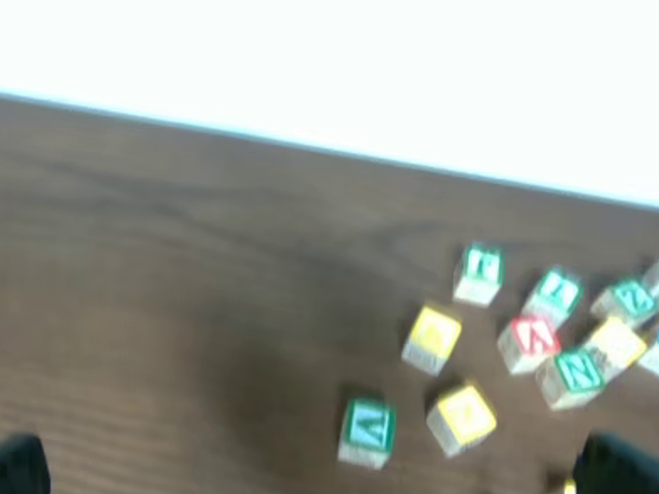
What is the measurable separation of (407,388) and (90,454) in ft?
0.723

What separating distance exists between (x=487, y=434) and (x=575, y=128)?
0.909 ft

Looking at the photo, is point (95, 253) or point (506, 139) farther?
point (506, 139)

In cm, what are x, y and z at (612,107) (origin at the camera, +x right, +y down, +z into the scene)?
(23.4, -11.5, 46.6)

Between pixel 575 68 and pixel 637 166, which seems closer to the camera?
pixel 575 68

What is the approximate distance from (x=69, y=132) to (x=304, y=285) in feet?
0.926

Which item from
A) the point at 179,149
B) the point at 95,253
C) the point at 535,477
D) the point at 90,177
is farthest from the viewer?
the point at 179,149

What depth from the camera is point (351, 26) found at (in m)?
0.445

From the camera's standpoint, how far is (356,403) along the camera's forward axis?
1.158 ft

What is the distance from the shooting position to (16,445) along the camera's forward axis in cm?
8.5

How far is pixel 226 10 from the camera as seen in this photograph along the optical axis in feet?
1.475

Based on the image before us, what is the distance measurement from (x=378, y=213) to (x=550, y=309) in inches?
6.49

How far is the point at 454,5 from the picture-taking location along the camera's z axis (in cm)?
42.0

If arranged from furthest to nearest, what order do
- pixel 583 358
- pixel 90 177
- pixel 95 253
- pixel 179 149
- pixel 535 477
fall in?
1. pixel 179 149
2. pixel 90 177
3. pixel 95 253
4. pixel 583 358
5. pixel 535 477

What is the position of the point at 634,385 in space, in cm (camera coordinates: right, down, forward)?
(23.0, 10.5, 41.6)

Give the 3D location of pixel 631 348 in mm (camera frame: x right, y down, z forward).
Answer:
(218, 74, 400)

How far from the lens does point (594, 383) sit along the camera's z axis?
1.244ft

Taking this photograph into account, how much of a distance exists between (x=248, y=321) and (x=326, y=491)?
136mm

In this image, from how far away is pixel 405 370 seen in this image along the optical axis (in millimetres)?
404

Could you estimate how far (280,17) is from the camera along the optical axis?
0.447 metres

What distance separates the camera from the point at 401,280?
0.454 meters

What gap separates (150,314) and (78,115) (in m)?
0.249

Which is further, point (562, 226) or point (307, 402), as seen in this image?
point (562, 226)
